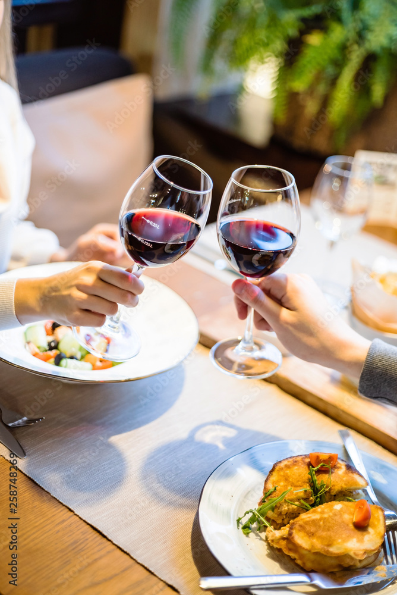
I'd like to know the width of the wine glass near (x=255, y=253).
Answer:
About 0.068 m.
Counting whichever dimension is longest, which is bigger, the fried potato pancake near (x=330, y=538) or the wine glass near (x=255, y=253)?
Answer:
The wine glass.
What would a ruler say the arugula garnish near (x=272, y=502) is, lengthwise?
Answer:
About 0.094 m.
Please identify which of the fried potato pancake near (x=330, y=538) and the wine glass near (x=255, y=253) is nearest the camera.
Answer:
The fried potato pancake.
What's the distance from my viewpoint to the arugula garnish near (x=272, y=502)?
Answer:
About 0.771 m.
